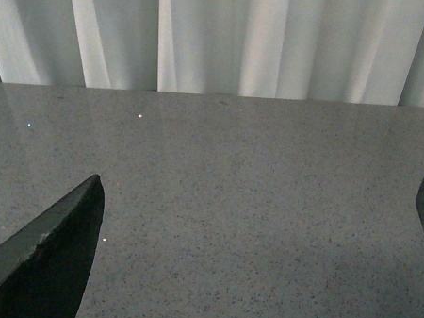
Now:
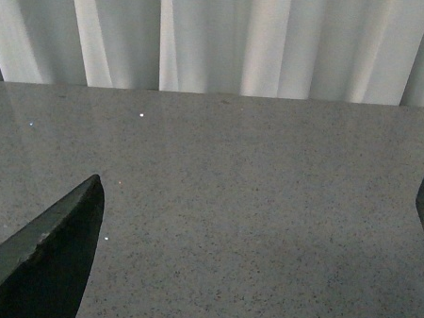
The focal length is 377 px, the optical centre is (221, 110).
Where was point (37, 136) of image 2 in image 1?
[35, 137]
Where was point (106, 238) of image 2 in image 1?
[104, 239]
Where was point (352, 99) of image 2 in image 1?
[351, 99]
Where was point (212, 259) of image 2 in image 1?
[210, 260]
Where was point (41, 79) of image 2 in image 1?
[40, 80]
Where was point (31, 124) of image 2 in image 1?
[29, 125]
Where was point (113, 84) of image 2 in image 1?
[111, 85]
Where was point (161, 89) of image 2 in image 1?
[159, 89]
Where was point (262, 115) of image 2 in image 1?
[260, 116]
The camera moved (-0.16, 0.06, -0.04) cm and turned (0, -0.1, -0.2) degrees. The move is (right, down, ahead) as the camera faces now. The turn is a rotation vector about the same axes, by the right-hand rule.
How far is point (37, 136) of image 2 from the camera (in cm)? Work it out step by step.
Same point in image 1: (35, 137)
Lens distortion: small
Corrected for the turn = (35, 137) rotated by (0, 0.1, 0.2) degrees = (36, 136)
Shift in x = 36 - 37 = -1 px, too small to triangulate
Depth by eye: about 56.4 cm
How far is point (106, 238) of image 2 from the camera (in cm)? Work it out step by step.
Same point in image 1: (104, 239)
Lens distortion: small
Corrected for the turn = (104, 239) rotated by (0, 0.1, 0.2) degrees = (104, 239)
Shift in x = 104 - 106 = -2 px, too small to triangulate
Depth by eye: about 41.2 cm
